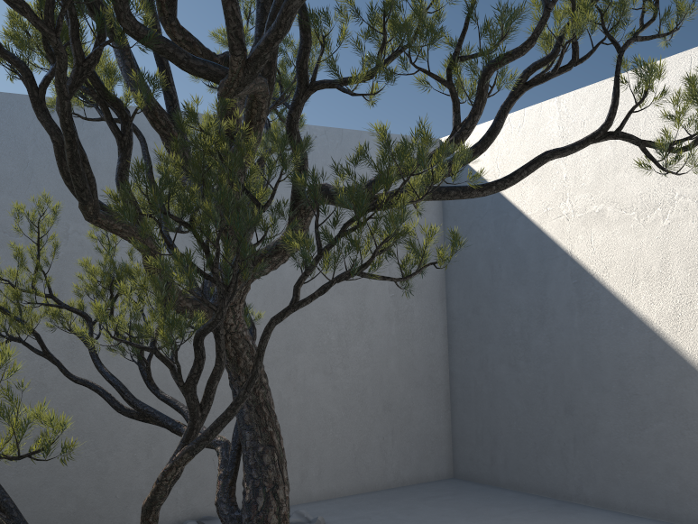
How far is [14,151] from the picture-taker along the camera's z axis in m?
4.82

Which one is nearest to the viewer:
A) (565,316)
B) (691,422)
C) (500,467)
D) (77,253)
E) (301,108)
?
(301,108)

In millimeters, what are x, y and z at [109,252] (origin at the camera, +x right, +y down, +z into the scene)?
(-861, -32, 2863)

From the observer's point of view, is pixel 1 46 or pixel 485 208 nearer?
pixel 1 46

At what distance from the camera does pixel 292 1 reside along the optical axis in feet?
4.64

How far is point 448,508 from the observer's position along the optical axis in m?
5.31

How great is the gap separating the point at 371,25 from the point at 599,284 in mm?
3741

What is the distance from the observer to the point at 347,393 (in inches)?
233

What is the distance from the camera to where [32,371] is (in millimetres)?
4737

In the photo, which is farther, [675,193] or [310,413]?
[310,413]

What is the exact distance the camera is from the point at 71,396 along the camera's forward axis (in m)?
4.84

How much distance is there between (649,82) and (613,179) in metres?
3.44

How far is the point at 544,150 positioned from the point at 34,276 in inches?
157

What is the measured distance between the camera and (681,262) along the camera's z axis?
186 inches

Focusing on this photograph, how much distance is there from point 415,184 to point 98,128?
385cm

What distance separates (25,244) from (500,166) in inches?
132

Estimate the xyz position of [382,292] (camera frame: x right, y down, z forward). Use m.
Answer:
(0.26, 0.24, 6.18)

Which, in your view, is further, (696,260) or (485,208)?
(485,208)

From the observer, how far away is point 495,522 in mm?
4878

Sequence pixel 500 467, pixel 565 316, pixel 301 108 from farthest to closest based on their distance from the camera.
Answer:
pixel 500 467, pixel 565 316, pixel 301 108

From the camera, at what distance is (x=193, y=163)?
5.89ft

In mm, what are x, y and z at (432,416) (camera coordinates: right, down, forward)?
(671, 1234, 6330)

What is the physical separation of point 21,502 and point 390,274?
3.11 m
